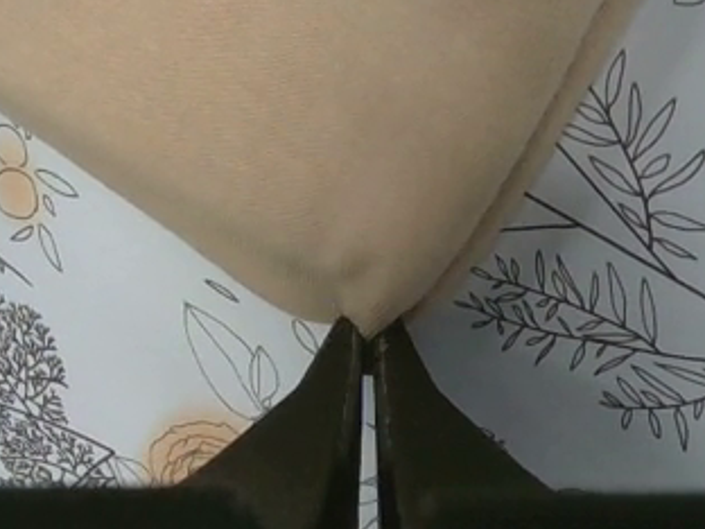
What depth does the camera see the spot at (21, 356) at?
Somewhere near 0.201m.
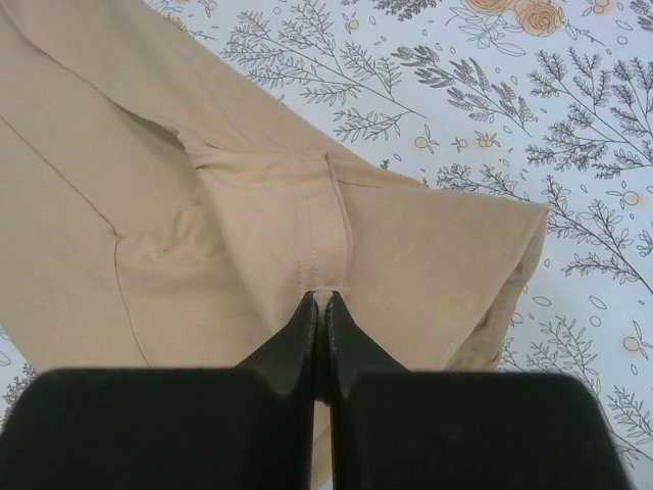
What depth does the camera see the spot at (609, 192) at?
Somewhere near 0.250m.
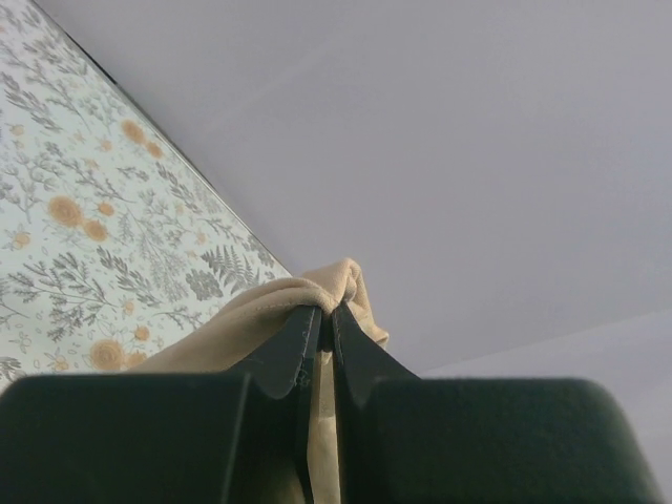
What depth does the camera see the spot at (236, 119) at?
Somewhere near 0.690m.
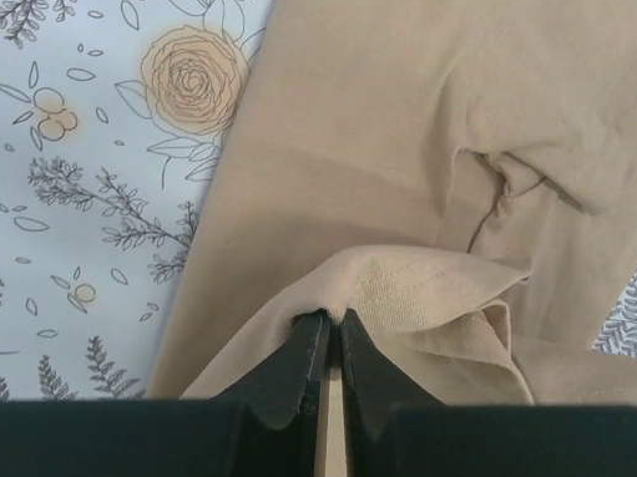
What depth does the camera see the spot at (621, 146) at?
Somewhere near 0.240m.
